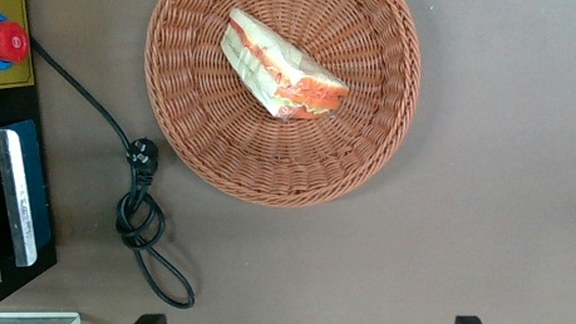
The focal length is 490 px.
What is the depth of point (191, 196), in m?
0.61
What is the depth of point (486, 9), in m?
0.54
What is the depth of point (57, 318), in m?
0.65
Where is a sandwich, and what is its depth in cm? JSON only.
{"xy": [281, 75], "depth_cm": 44.4}
